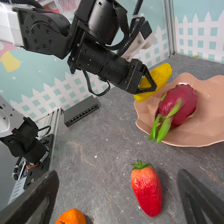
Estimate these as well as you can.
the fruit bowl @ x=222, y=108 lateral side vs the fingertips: right
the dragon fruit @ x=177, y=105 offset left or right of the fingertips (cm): right 14.1
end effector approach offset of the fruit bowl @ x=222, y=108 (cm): 20.3
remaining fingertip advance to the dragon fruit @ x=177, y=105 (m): 0.194
